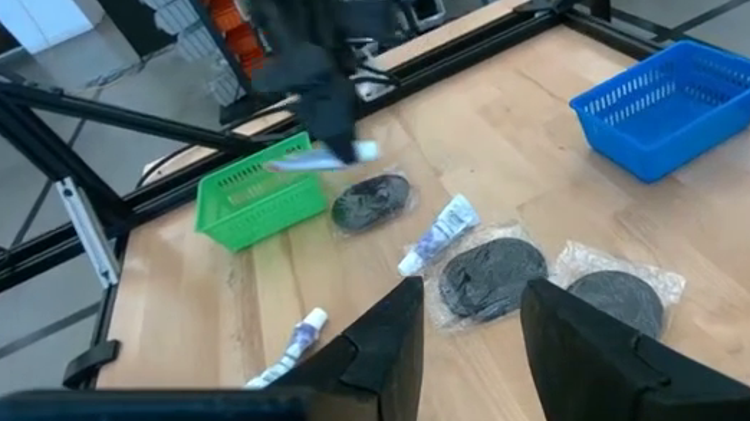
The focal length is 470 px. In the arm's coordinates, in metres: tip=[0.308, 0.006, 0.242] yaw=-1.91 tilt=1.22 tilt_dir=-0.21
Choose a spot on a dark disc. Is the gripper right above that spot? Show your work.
Dark disc: pixel (614, 290)
Going straight down, the gripper lands: below the picture
Gap right in the picture: about 0.064 m
Gap up in the picture: about 0.167 m
Picture right, in the arm's axes = (cos(yaw), sin(yaw)) = (cos(-1.91), sin(-1.91)) = (-0.333, -0.943)
Picture up, in the arm's axes = (-sin(yaw), cos(yaw)) = (0.943, -0.333)
Move = gap right * picture right + gap up * picture up = 0.064 * (-0.333, -0.943) + 0.167 * (0.943, -0.333) = (0.136, -0.116) m
Target = tip + move = (0.308, 0.006) + (0.136, -0.116) = (0.444, -0.110) m
Length of the move = sqrt(0.136^2 + (-0.116)^2) = 0.179 m
Lined up (within 0.02 m)? 0.179 >= 0.02, so no
